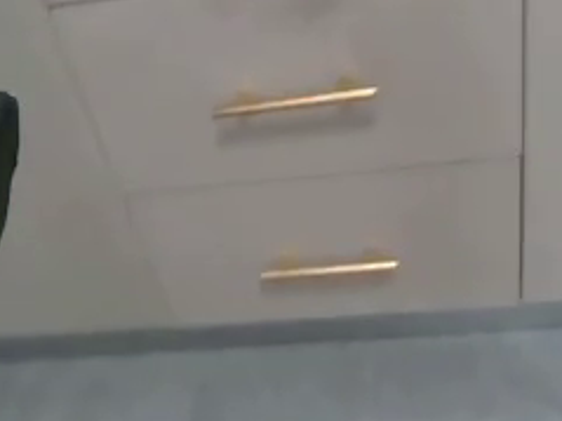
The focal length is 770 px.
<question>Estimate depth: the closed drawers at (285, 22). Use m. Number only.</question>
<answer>0.693</answer>
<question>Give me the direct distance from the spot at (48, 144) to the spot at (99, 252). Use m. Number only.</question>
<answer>0.173</answer>
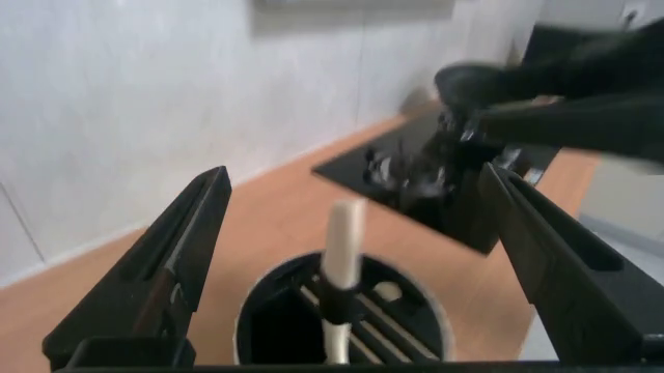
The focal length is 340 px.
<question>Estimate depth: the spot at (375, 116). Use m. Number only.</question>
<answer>1.060</answer>
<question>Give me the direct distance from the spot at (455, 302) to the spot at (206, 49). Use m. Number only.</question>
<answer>0.606</answer>
